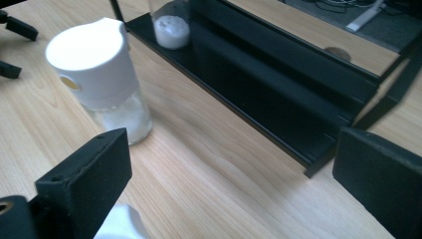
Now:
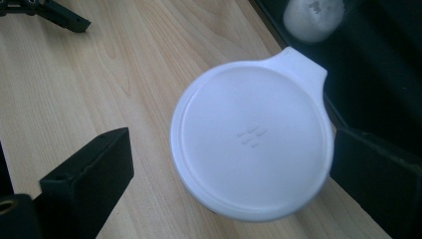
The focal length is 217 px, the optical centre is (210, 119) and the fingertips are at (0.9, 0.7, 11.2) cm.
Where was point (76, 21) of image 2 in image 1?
[9, 68]
